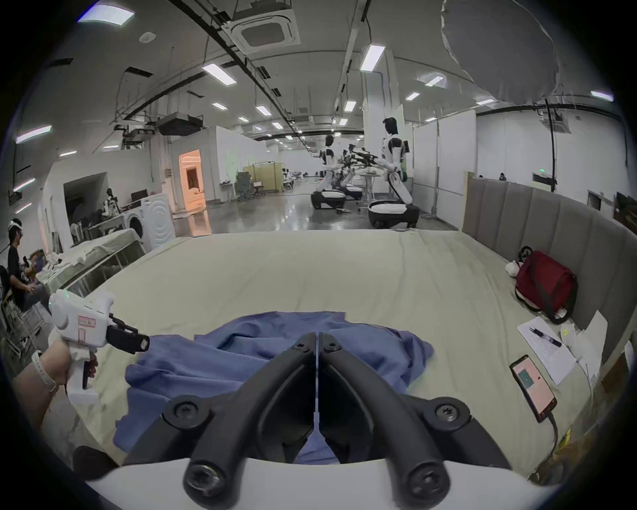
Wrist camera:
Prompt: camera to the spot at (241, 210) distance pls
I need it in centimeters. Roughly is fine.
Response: Estimated at 479 cm.

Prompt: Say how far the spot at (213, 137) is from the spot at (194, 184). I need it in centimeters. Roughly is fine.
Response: Around 217 cm.

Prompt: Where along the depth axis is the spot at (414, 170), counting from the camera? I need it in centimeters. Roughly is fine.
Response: I'd estimate 347 cm.

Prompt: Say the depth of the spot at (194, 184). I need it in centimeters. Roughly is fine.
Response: It's about 636 cm away.

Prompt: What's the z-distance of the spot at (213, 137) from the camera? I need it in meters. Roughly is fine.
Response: Around 5.31 m.

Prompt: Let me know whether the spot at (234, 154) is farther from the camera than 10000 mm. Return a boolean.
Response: False

